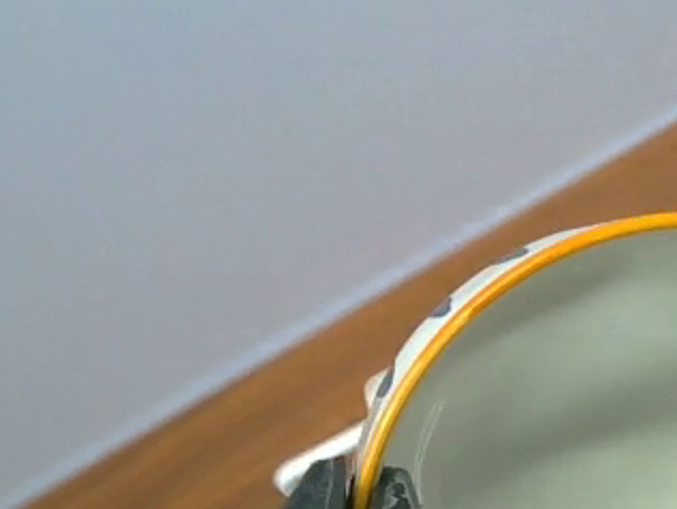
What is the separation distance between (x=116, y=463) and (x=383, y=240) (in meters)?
0.197

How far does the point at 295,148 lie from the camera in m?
0.376

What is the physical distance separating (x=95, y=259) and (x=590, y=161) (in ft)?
0.796

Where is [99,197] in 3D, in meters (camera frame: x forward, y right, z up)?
(0.369, -0.101, 0.023)

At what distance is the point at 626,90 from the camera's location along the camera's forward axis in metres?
0.393

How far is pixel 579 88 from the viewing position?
387 millimetres

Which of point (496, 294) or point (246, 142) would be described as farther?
point (246, 142)

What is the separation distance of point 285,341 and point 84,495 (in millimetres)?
144

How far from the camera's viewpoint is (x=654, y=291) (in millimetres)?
146

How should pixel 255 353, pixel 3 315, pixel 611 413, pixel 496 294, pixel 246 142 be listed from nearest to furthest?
pixel 496 294 < pixel 611 413 < pixel 246 142 < pixel 3 315 < pixel 255 353

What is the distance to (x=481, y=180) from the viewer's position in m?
0.411

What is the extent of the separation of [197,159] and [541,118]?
6.25 inches

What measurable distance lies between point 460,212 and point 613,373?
0.891 feet

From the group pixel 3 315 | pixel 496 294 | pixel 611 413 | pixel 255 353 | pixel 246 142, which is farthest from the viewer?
pixel 255 353

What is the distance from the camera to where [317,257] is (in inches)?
16.55

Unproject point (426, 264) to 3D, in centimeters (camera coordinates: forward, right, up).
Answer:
(43.4, 4.6, -0.5)

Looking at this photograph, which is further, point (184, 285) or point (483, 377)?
point (184, 285)

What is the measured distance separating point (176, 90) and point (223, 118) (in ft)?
0.075

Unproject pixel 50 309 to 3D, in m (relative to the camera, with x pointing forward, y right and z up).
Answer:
(0.405, -0.136, -0.027)

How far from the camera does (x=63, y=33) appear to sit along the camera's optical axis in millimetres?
318

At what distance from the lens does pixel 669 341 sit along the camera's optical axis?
151 millimetres

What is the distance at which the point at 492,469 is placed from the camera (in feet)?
0.508

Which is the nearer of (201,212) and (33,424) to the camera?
(201,212)
